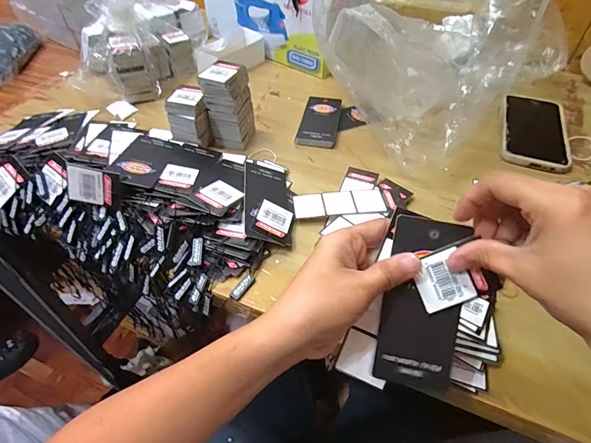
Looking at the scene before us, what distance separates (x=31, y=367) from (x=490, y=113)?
4.692 ft

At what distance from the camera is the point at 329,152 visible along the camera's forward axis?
0.477 meters

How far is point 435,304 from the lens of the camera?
24.2cm

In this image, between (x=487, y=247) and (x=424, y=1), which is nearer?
(x=487, y=247)

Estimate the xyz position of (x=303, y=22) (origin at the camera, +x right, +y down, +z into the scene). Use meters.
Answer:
(0.011, -0.308, 0.569)

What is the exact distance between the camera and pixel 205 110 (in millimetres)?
446

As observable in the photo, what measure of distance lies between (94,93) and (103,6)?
124mm

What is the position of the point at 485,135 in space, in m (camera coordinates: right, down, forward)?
(0.261, -0.118, 0.514)

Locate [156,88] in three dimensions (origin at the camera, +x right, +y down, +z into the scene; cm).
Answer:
(-21.1, -20.3, 55.5)

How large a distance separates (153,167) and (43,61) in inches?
19.36

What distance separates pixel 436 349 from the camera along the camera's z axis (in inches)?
9.50

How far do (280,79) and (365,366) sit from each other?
0.493m

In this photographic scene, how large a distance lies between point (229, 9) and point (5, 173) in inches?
17.75

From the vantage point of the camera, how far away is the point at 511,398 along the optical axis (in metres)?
0.281

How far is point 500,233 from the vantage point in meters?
0.236

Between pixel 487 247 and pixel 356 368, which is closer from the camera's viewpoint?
pixel 487 247

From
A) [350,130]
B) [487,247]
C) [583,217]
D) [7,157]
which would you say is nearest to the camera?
[583,217]

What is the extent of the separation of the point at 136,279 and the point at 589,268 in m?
0.349

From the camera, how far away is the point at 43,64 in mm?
670

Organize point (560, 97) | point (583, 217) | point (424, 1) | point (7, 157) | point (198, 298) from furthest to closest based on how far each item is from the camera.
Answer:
point (424, 1), point (560, 97), point (7, 157), point (198, 298), point (583, 217)

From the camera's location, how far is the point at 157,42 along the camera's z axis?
0.571m

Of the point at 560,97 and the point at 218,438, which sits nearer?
the point at 218,438

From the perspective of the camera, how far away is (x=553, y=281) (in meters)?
0.185
